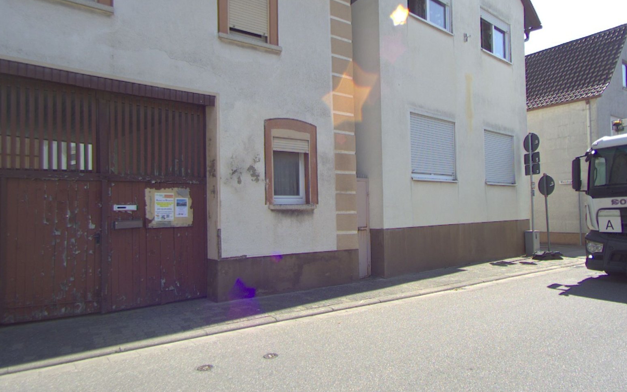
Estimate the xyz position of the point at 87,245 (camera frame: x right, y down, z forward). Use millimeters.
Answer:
(-3228, 684, 5695)

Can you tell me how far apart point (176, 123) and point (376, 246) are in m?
4.72

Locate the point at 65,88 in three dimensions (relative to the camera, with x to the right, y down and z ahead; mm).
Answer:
(-3557, -1487, 5697)

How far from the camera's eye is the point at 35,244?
5335 millimetres

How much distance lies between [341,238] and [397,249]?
170cm

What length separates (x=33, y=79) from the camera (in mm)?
5375

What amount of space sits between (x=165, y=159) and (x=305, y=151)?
99.2 inches

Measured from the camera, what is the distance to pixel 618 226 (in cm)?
841

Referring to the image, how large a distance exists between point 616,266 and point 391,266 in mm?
5177

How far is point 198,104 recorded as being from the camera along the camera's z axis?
6.68m

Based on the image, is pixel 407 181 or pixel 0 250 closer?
pixel 0 250

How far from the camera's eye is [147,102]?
6.24 m

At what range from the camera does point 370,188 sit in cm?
866

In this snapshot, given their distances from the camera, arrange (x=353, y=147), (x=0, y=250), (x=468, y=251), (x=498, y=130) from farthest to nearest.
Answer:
1. (x=498, y=130)
2. (x=468, y=251)
3. (x=353, y=147)
4. (x=0, y=250)

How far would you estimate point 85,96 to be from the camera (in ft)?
18.8

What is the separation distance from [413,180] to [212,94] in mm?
5032

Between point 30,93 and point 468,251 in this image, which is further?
point 468,251

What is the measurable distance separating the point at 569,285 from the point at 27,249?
8.89m

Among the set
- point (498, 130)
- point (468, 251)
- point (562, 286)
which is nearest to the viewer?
point (562, 286)

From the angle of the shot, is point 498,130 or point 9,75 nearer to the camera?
point 9,75

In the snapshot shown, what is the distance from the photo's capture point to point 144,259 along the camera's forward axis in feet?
20.1

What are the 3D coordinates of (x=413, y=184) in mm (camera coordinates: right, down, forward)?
(2317, -259, 9352)

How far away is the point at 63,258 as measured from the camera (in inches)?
215
